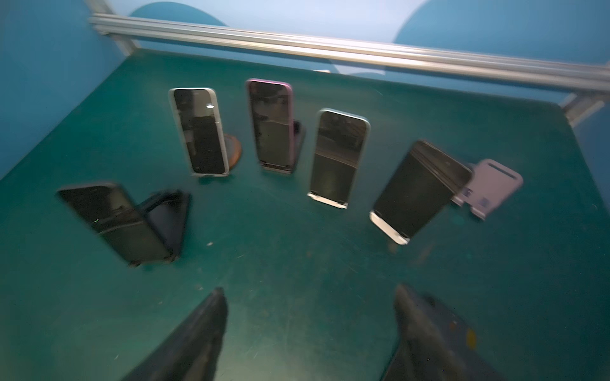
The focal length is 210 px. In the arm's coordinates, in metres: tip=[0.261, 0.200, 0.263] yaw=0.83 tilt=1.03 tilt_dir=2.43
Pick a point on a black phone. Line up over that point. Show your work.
Black phone: pixel (429, 177)
Spot straight below the gripper: (315, 322)
Gap right in the picture ≈ 0.146 m
Gap up in the picture ≈ 0.140 m
Picture right, in the arm's axes = (cos(yaw), sin(yaw)) = (cos(0.83), sin(0.83)) = (0.675, 0.738)
Picture up, in the arm's axes = (-sin(yaw), cos(yaw)) = (-0.738, 0.675)
Move = gap right * picture right + gap up * picture up = 0.146 * (0.675, 0.738) + 0.140 * (-0.738, 0.675) = (-0.005, 0.202) m
Target = tip + move = (0.261, 0.200) + (-0.005, 0.202) = (0.256, 0.402) m
Length of the move = sqrt((-0.005)^2 + 0.202^2) = 0.202 m
Lined up before the move (within 0.02 m)? 0.202 >= 0.02, so no
